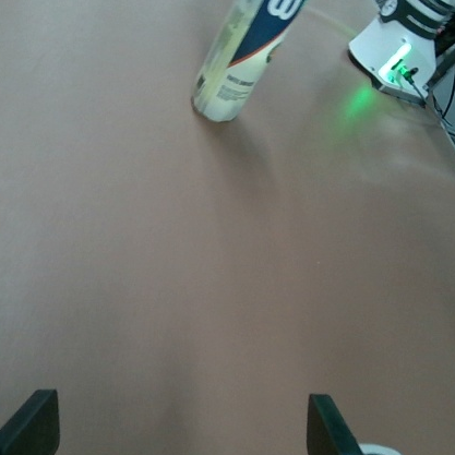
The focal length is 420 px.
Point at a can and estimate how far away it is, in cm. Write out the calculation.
Pixel: (261, 16)
Edge pixels: (220, 31), (269, 59)
Span in the image = sqrt((269 - 220)^2 + (59 - 31)^2) = 56 px
True span: about 6.9 cm
Depth = focal length * true span / span in the image = 420 * 6.9 / 56 = 51.8 cm
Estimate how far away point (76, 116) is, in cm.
48.4
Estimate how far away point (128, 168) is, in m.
0.473
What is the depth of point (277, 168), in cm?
59.6
